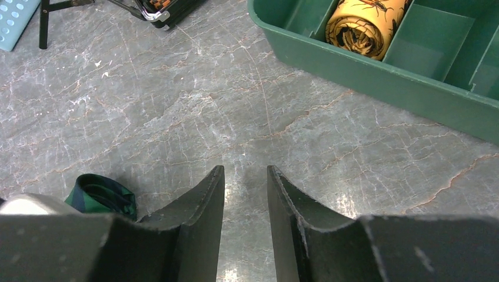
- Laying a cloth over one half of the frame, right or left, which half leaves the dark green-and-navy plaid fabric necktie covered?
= left
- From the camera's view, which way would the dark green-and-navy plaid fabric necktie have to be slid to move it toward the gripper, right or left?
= right
